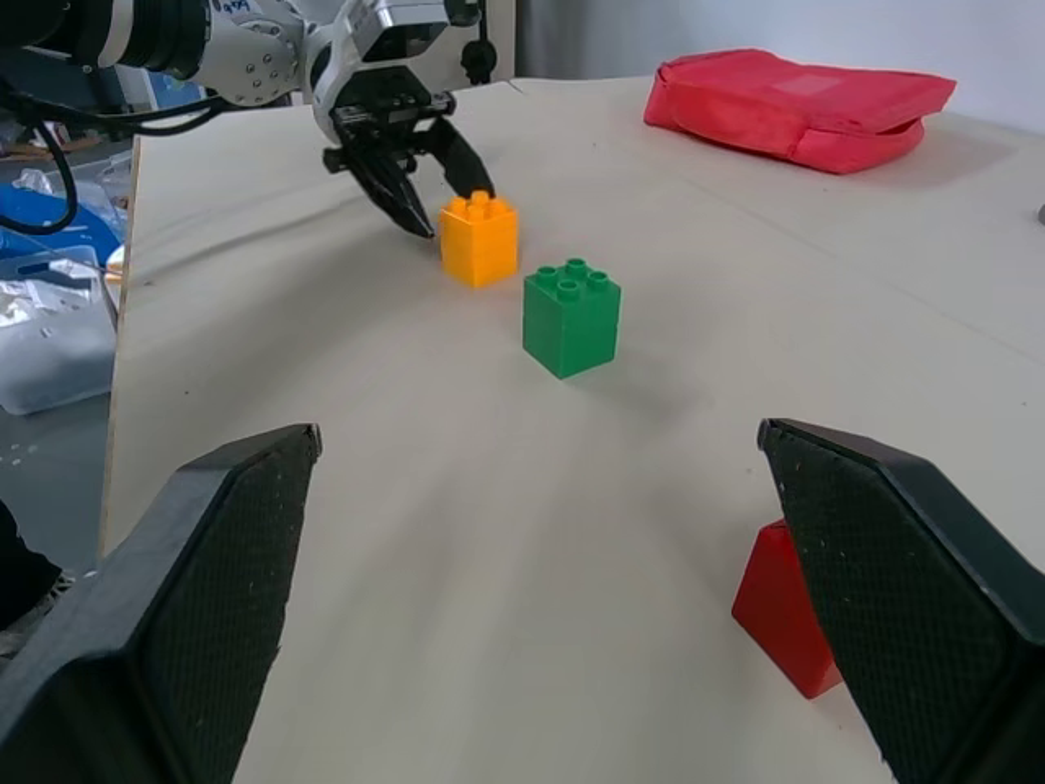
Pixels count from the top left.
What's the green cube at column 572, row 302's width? 4.1 centimetres
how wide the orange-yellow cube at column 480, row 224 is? 4.1 centimetres
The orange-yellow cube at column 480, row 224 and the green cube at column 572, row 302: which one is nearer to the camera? The green cube
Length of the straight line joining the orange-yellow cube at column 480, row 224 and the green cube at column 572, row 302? 9.3 centimetres
